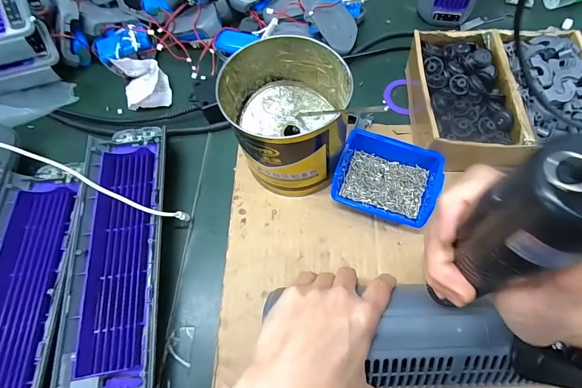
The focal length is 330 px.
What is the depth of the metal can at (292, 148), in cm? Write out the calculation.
Edges: (283, 35), (283, 195)
Actual size ≈ 17.3 cm
Size in the image = 195 - 35 = 160 px
Depth = focal length · actual size / size in the image = 330 · 17.3 / 160 = 35.7 cm
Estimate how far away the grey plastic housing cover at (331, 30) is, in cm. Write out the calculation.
Edges: (315, 0), (351, 49)
Actual size ≈ 8.7 cm
Size in the image = √((351 - 315)² + (49 - 0)²) = 61 px
Depth = focal length · actual size / size in the image = 330 · 8.7 / 61 = 47.1 cm
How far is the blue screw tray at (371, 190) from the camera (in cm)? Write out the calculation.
Edges: (338, 164), (440, 195)
Actual size ≈ 12.0 cm
Size in the image = √((440 - 338)² + (195 - 164)²) = 107 px
Depth = focal length · actual size / size in the image = 330 · 12.0 / 107 = 37.0 cm
